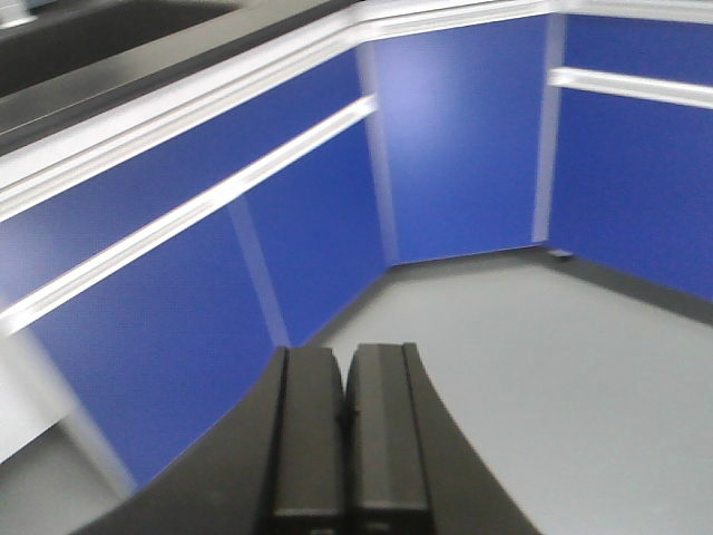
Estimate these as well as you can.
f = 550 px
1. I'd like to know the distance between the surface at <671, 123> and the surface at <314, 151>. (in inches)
26.1
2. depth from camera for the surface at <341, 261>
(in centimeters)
121.0
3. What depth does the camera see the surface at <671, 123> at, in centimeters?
102.2
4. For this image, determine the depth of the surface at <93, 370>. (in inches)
32.8
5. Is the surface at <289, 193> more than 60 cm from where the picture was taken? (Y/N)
Y.
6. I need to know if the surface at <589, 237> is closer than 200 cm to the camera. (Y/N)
Y.
